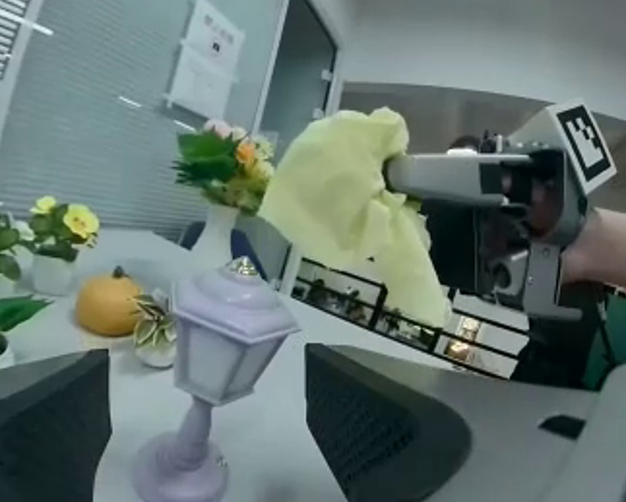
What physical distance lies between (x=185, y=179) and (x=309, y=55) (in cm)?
231.6

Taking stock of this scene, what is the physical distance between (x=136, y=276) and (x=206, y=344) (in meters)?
0.51

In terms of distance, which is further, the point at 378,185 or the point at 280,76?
the point at 280,76

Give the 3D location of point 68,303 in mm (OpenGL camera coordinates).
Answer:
(-357, -96, -341)

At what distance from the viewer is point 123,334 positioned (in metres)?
0.34

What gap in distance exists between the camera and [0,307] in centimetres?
16.5

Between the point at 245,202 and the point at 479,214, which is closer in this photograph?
the point at 479,214

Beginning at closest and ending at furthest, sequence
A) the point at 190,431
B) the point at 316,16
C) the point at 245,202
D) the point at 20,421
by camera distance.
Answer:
the point at 20,421, the point at 190,431, the point at 245,202, the point at 316,16

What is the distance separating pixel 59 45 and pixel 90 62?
11.0 centimetres

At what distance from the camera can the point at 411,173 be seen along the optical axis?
0.613 feet

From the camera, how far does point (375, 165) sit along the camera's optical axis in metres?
0.18

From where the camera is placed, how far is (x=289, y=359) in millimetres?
467

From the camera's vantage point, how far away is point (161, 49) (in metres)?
0.78

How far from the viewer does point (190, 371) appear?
15.9 centimetres

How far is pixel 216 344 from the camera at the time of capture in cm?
14.8

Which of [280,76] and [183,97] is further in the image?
[280,76]

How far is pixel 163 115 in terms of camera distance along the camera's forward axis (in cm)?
89.1

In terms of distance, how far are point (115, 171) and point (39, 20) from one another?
531 millimetres

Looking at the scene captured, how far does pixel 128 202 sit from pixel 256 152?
675mm

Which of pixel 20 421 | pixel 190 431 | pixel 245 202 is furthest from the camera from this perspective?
pixel 245 202

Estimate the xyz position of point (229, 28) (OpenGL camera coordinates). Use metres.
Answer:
(-0.309, 0.981, -1.024)

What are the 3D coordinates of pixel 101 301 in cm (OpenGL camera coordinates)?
(-26.1, -7.5, -30.9)

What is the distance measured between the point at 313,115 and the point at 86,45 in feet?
6.31
